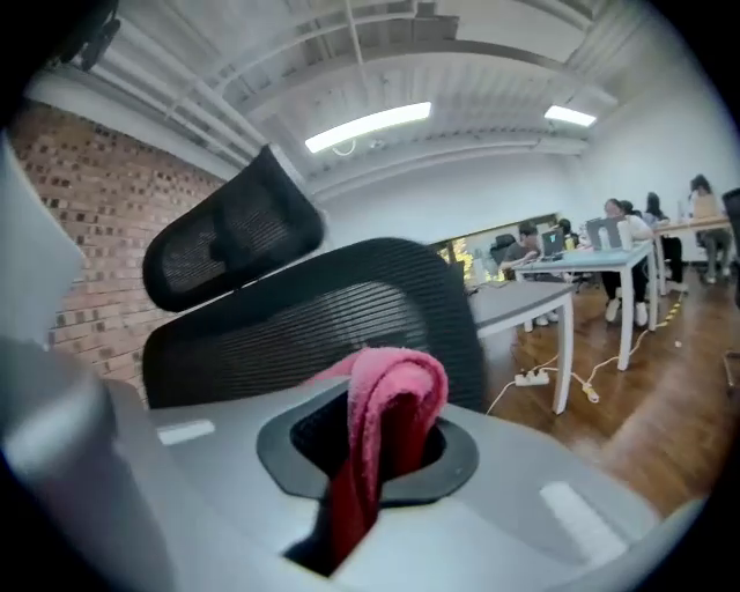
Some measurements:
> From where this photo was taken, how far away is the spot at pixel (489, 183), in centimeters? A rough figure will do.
About 232 cm.
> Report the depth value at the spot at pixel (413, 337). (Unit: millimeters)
Estimated at 129 mm.
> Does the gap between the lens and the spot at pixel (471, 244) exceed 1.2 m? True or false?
True
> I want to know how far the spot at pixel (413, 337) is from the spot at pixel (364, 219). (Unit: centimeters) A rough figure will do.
Estimated: 272 cm.
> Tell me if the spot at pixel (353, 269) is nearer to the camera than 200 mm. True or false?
True
